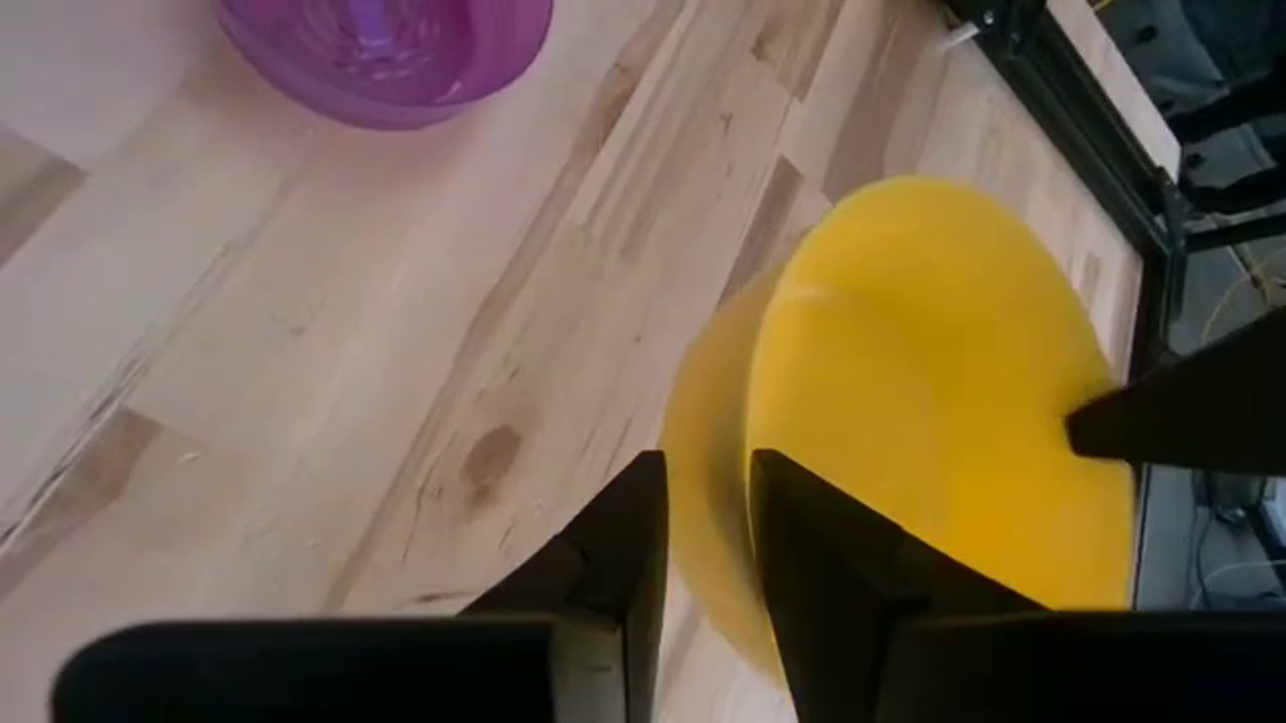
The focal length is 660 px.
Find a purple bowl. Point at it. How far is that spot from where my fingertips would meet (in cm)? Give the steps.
Where the fingertips would meet: at (718, 475), depth ≈ 10.9 cm
Purple bowl: at (386, 63), depth ≈ 25.2 cm
Ahead = object depth − fingertip depth = 25.2 − 10.9 = 14.3 cm
Right of the fingertips ≈ -11.5 cm
Down from the fingertips ≈ -13.6 cm
Distance = √(ahead² + right² + down²) = √(14.3² + (-11.5)² + (-13.6)²) = 22.8 cm
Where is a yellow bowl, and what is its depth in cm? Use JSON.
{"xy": [899, 360], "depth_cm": 17.6}
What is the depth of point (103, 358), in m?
0.20
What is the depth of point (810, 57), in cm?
39.4
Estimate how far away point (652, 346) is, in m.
0.31
